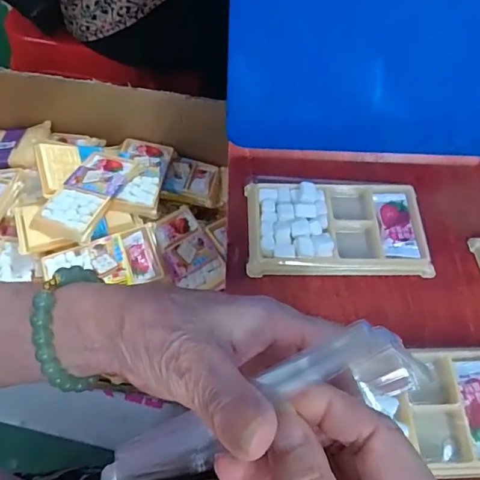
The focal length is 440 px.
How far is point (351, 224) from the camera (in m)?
0.33
